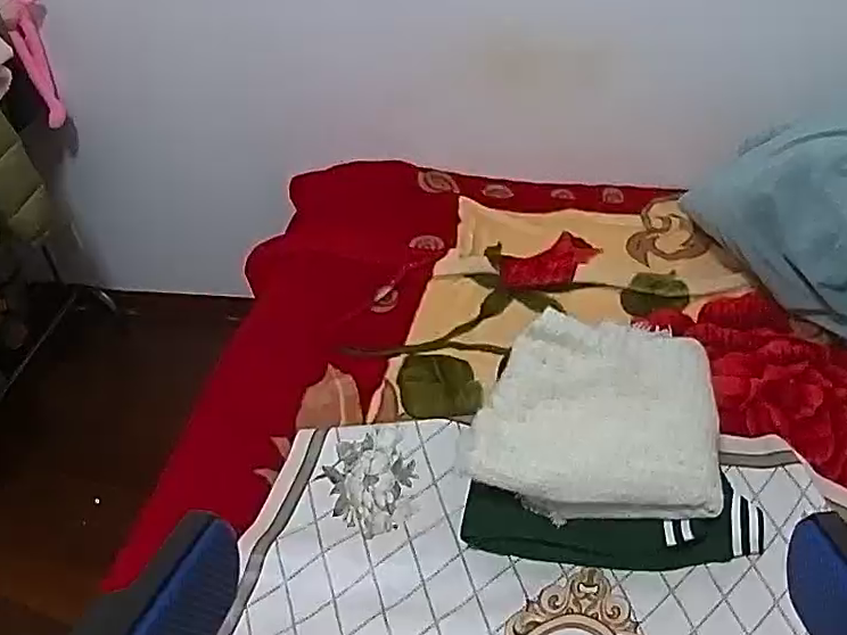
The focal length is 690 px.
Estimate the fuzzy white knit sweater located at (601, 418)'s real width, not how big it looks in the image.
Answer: Approximately 30 cm.
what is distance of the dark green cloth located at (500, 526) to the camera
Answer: 78 cm or so.
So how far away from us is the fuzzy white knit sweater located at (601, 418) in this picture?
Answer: 84 cm, roughly.
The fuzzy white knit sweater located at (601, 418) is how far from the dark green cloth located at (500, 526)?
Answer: My estimate is 18 cm.
